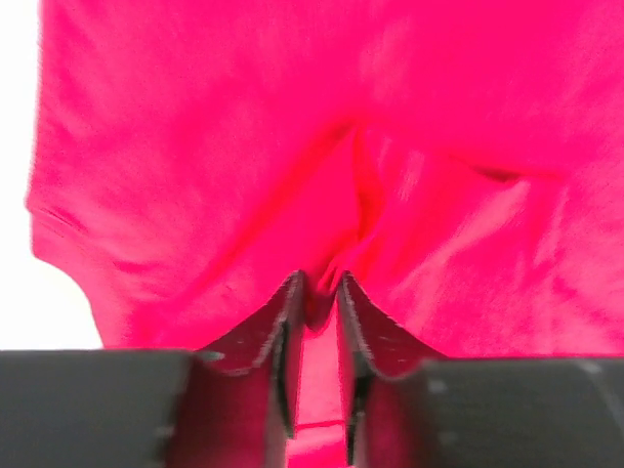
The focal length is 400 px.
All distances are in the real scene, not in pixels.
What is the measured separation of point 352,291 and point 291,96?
9.1cm

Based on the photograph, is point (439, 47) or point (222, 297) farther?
point (222, 297)

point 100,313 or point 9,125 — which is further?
point 100,313

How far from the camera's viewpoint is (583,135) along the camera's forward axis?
15.9 cm

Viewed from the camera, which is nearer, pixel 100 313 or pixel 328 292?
pixel 328 292

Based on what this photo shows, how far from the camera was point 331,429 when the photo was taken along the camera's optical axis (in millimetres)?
218

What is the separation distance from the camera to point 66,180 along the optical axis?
18.9 centimetres

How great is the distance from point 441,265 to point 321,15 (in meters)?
0.118

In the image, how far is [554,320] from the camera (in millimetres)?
187

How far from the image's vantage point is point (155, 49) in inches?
6.55

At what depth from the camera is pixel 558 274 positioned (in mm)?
178

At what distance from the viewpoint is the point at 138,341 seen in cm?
21.1

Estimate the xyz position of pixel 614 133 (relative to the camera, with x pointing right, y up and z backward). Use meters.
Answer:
(0.123, 0.041, -0.158)

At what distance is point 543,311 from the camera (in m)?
0.185

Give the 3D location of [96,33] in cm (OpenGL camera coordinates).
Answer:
(-8.9, 8.4, -16.7)

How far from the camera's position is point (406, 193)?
0.173 metres

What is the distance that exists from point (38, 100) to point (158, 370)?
19.5 cm

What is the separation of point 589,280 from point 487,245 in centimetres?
5.3

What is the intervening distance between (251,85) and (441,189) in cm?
9.1

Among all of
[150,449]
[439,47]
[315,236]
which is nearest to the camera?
[150,449]

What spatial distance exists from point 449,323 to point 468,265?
1.19 inches

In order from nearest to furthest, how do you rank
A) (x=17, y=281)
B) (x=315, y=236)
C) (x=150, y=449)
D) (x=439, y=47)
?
(x=150, y=449) < (x=439, y=47) < (x=315, y=236) < (x=17, y=281)

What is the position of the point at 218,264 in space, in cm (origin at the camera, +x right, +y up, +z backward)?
(-4.4, -1.5, -19.2)
